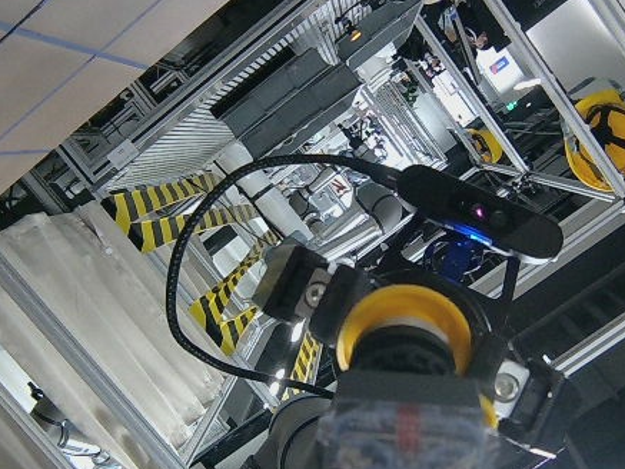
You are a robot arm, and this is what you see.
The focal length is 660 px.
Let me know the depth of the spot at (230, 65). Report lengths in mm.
1873
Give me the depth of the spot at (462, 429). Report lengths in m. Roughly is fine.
0.13
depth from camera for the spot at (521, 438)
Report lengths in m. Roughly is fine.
0.22
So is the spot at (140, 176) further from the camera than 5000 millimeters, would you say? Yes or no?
no
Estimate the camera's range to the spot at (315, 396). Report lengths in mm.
544
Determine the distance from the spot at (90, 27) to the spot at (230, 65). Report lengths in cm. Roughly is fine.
95
